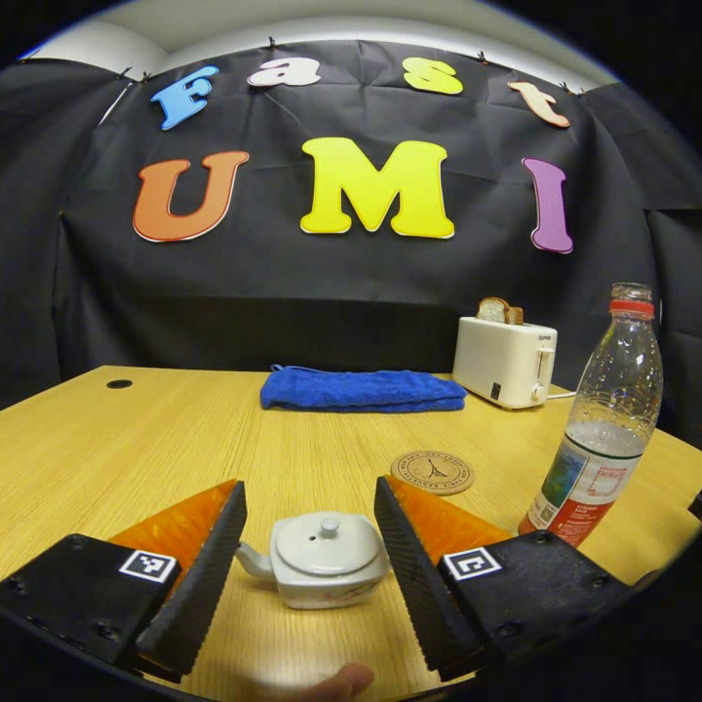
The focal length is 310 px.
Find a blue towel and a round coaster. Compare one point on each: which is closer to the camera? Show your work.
Blue towel: pixel (301, 388), depth: about 47.5 cm
Round coaster: pixel (436, 471), depth: about 28.4 cm
Comparison: 28.4 < 47.5
Answer: round coaster
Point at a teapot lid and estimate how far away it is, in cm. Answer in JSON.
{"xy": [328, 544], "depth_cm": 11.9}
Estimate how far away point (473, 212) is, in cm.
56.1
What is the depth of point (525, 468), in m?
0.268
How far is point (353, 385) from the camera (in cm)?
50.0
